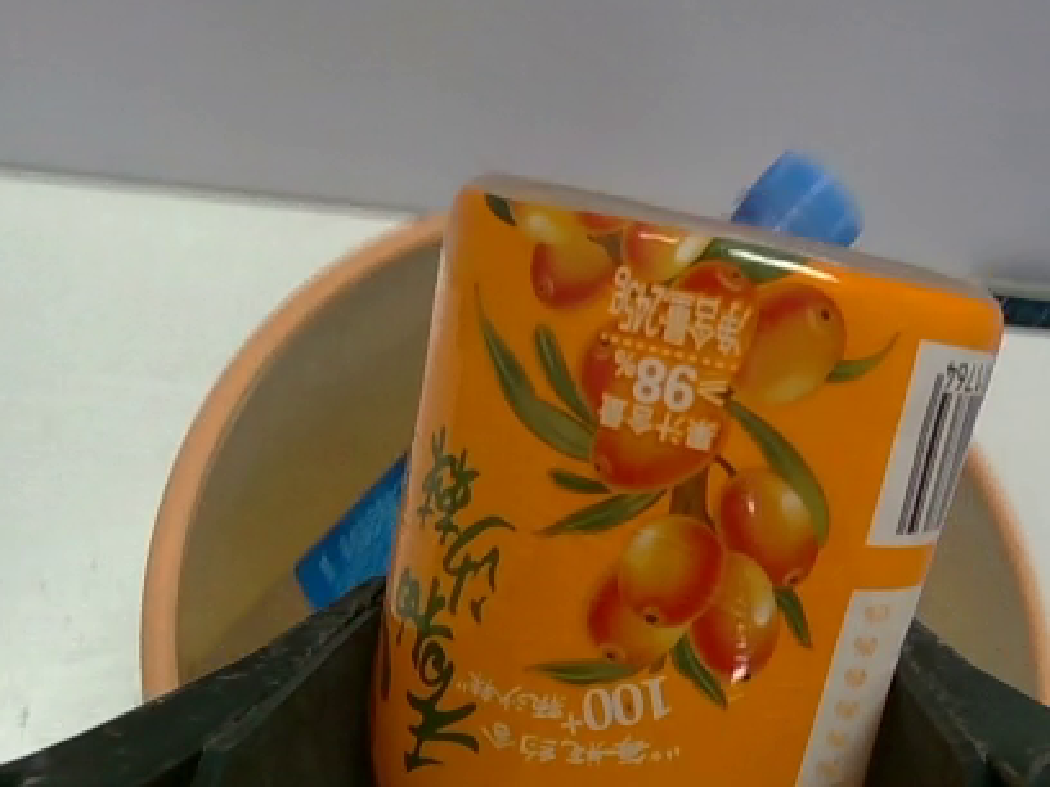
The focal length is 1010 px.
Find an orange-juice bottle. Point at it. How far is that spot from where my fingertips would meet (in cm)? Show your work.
Where the fingertips would meet: pixel (623, 607), depth ≈ 14.9 cm
Orange-juice bottle: pixel (693, 425), depth ≈ 9.2 cm
Ahead = object depth - fingertip depth = 9.2 - 14.9 = -5.7 cm
Right of the fingertips ≈ 0.8 cm
Down from the fingertips ≈ -2.3 cm
Straight-line distance = sqrt(ahead^2 + right^2 + down^2) = sqrt((-5.7)^2 + 0.8^2 + (-2.3)^2) = 6.2 cm
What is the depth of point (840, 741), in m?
0.11
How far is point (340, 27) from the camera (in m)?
0.43
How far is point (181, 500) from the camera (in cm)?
21.2
